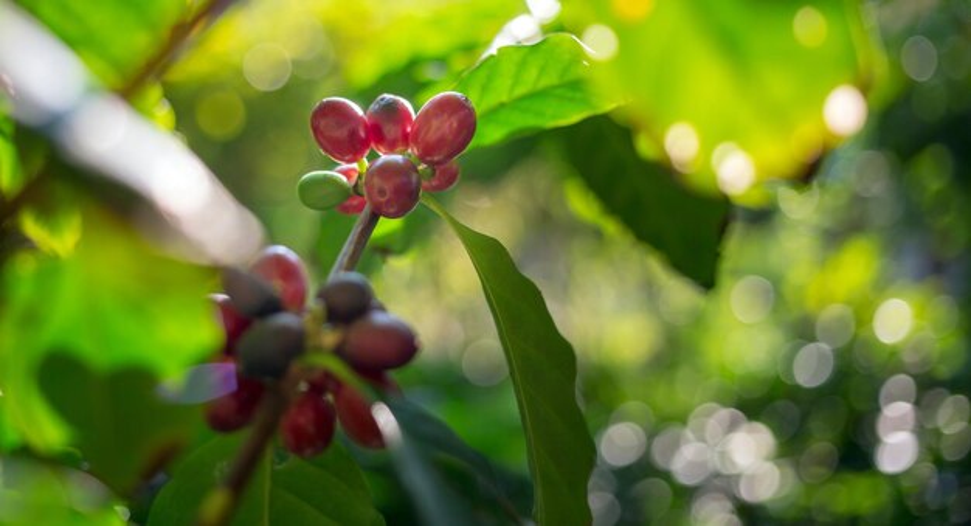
### From the camera, how far is the red coffee cherry at pixel (379, 342)?
29.2 cm

### Please give distance of the cluster of coffee cherries at pixel (297, 339) from the surface at (436, 39).
19.5 cm

### What's the depth of the cluster of coffee cherries at pixel (297, 339) in this frame?
28.3 cm

### The small twig at pixel (355, 242) and the surface at (819, 117): which of them is farther from the lens?
the small twig at pixel (355, 242)

### How far off is the surface at (552, 363) from whoever took this picture?
34.5 cm

### Using depth, how far is the small twig at pixel (355, 242) from the surface at (452, 140)?
3.8 cm

